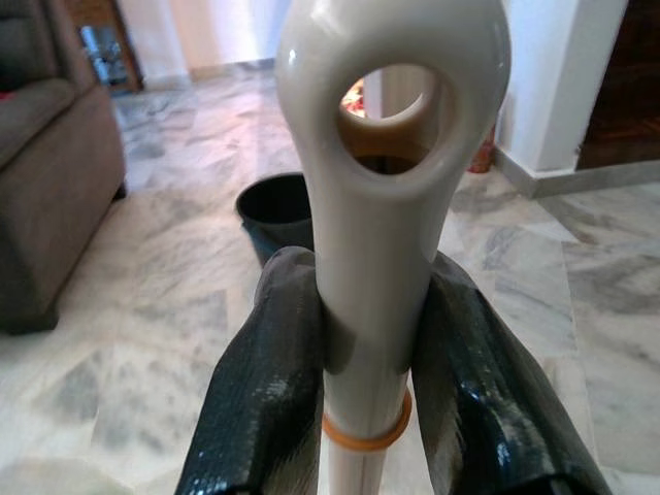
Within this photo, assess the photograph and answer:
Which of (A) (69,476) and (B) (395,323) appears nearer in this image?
(B) (395,323)

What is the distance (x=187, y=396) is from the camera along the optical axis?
998mm

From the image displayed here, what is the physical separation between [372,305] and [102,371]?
1.21 metres

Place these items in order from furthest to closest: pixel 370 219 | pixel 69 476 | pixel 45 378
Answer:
pixel 45 378
pixel 69 476
pixel 370 219

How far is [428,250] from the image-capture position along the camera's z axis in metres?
0.07

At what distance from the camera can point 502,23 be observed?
68mm

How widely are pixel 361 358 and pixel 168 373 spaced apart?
1099 millimetres

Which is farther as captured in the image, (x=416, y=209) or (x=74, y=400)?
(x=74, y=400)

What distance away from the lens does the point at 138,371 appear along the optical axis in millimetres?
1065

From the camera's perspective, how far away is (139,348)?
112.7 cm

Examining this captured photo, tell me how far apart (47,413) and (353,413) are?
117.6 centimetres

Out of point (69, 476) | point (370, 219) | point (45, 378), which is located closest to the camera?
point (370, 219)

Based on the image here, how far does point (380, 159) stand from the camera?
0.213 ft

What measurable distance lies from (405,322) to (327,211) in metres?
0.02

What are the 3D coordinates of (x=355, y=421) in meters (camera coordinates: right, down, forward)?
(0.005, 0.042, 0.102)

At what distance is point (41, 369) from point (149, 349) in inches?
10.78

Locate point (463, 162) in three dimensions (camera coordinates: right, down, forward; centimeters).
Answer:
(2.2, -1.4, 7.1)

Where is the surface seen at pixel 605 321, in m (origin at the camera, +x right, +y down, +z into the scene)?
(0.684, 0.187, 1.064)

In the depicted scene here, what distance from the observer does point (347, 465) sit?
0.370 ft

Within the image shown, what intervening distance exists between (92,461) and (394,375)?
1.06 meters

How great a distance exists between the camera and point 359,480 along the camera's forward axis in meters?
0.12

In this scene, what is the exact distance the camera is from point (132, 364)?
1084 mm

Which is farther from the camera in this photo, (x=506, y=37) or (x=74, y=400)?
(x=74, y=400)
